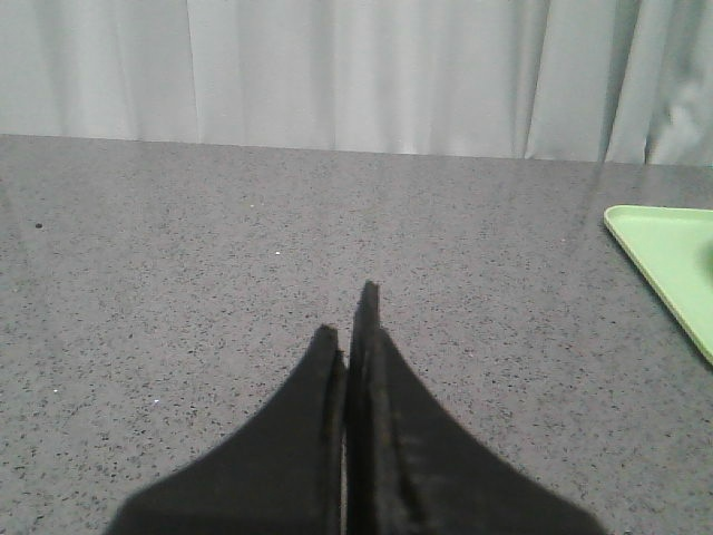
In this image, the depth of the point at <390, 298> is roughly 454 millimetres.
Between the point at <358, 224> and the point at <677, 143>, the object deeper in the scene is the point at <677, 143>.
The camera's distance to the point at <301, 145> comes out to 758 millimetres.
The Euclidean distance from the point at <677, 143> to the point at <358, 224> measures 480 millimetres.
